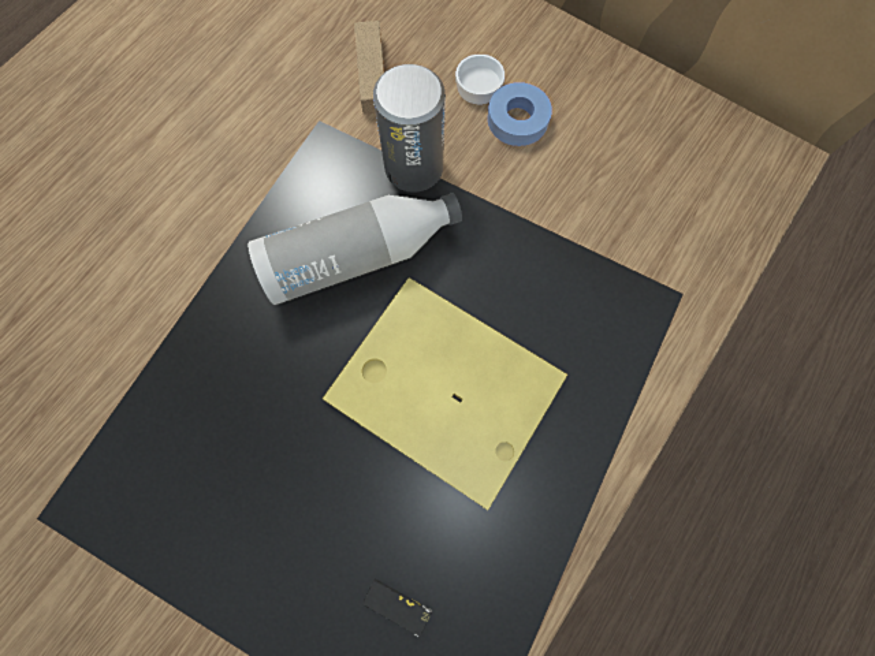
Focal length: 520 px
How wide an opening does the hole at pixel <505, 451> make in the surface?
0.018 m
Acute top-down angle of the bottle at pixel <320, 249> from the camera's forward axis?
68°
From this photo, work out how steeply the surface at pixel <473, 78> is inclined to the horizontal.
0°
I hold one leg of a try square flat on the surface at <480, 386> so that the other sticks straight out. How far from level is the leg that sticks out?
90°
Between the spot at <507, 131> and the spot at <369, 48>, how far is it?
0.191 m
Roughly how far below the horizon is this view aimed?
74°
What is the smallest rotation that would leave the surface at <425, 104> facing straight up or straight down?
2°
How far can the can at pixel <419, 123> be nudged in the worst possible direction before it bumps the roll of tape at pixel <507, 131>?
0.068 m
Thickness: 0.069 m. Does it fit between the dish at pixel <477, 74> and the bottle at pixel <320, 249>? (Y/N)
Y
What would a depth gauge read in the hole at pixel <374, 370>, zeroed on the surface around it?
0.007 m
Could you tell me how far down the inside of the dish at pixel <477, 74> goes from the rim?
0.015 m
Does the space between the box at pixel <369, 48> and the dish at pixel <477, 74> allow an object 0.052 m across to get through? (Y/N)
Y
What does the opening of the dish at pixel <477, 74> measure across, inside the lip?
0.052 m
